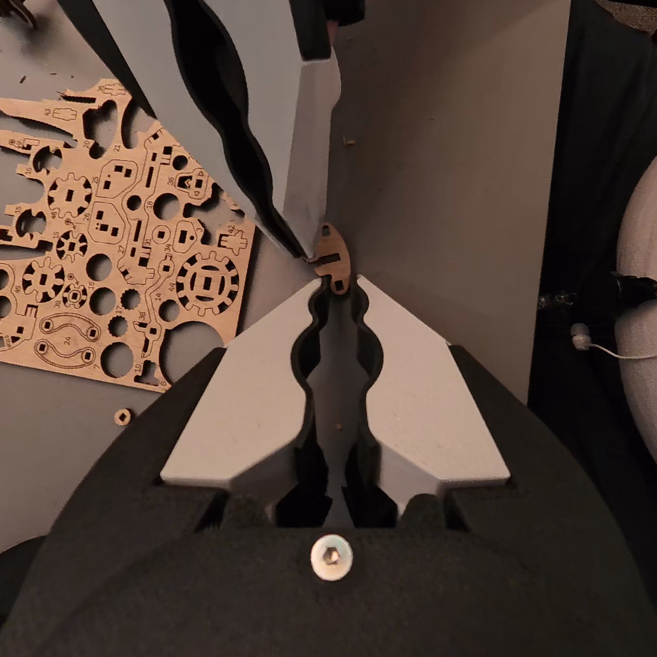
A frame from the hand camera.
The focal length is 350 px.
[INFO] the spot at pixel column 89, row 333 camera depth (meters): 0.169
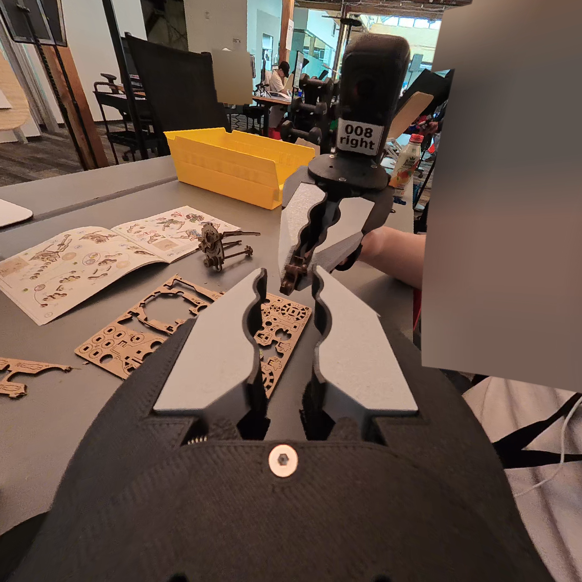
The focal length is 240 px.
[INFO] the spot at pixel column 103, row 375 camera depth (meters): 0.214
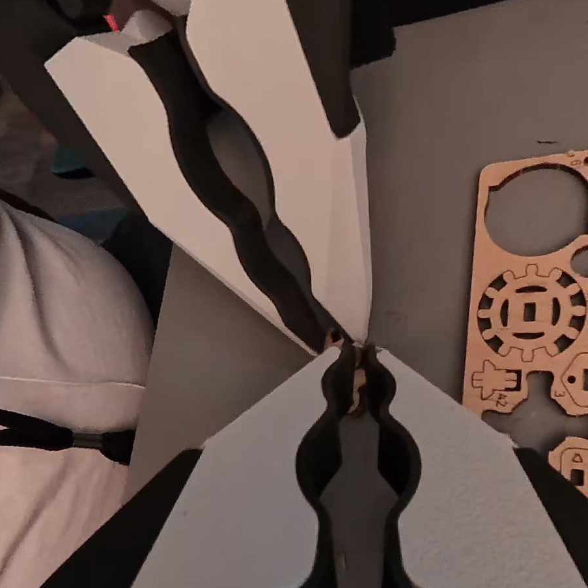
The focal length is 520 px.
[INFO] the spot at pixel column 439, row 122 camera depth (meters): 0.191
